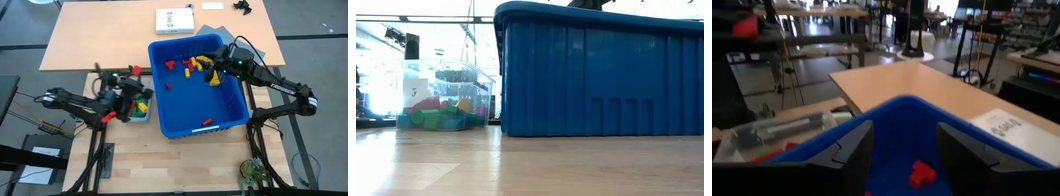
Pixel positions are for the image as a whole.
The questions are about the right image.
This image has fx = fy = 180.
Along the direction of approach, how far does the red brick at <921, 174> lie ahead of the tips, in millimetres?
Approximately 267 millimetres.
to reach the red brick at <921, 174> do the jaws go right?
yes
